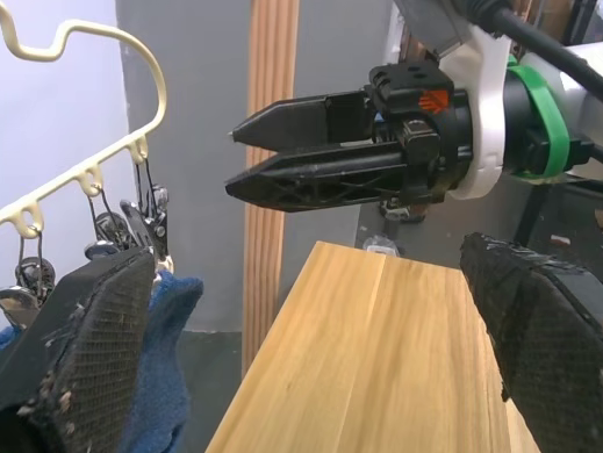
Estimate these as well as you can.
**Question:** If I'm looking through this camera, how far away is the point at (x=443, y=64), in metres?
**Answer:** It's about 0.190 m away.

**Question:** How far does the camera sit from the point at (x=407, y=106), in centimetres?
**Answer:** 18.3 cm, roughly.

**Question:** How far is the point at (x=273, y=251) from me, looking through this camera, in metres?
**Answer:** 0.544 m.

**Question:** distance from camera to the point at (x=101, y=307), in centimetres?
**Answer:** That's 7.0 cm.

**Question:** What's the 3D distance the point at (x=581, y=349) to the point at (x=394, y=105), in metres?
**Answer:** The distance is about 0.133 m.

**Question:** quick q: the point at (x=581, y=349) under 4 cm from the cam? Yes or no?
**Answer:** no

